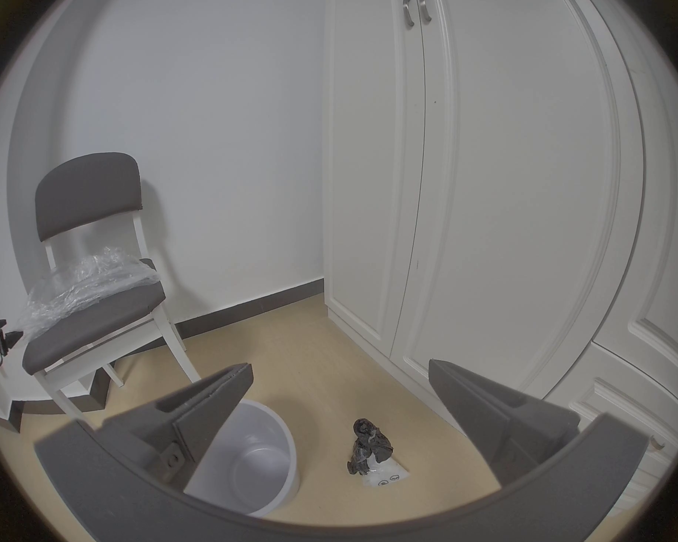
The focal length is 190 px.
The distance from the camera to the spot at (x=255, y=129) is 61 cm.
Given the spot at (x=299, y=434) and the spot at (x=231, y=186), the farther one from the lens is the spot at (x=231, y=186).
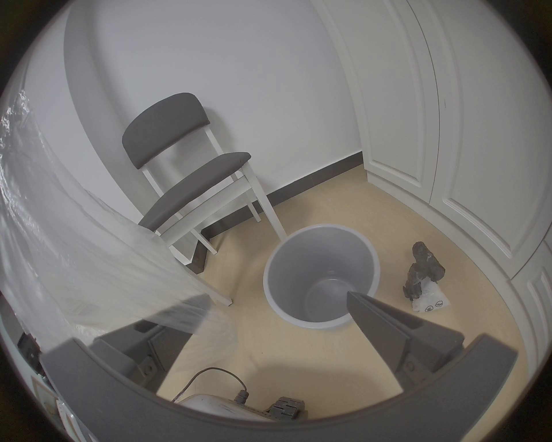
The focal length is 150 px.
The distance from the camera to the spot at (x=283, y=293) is 34 cm.
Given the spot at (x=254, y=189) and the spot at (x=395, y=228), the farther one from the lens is the spot at (x=395, y=228).
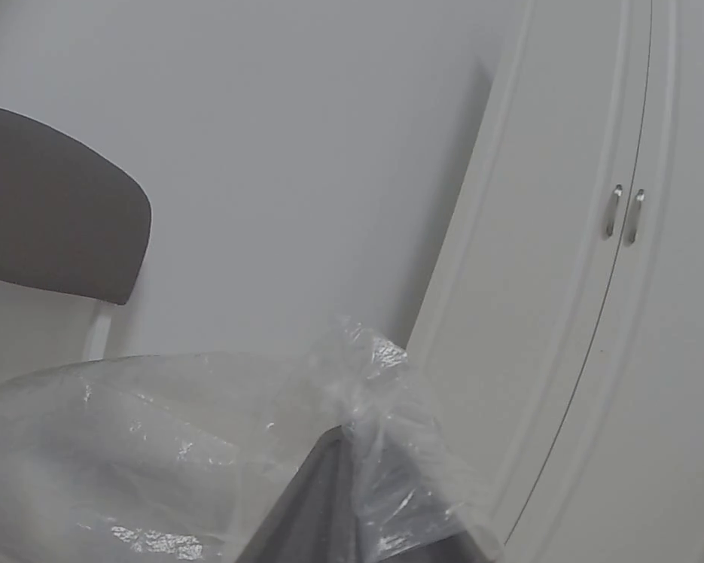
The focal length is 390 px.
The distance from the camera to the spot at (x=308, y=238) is 92 cm.
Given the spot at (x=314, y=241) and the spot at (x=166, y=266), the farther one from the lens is the spot at (x=314, y=241).
